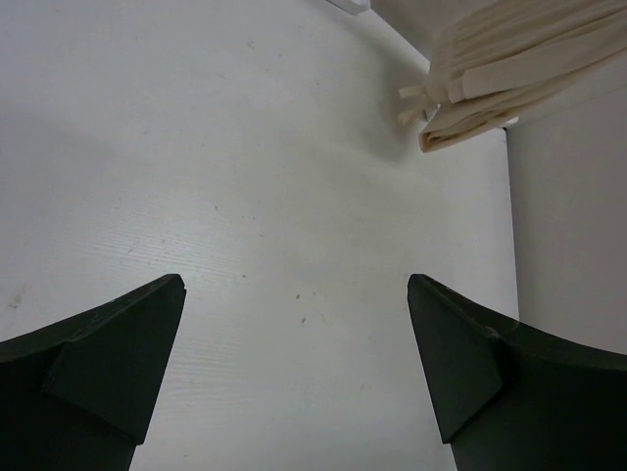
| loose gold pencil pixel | No loose gold pencil in this image. |
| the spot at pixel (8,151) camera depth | 0.279 m. |
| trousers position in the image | (509,59) |
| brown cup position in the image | No brown cup visible. |
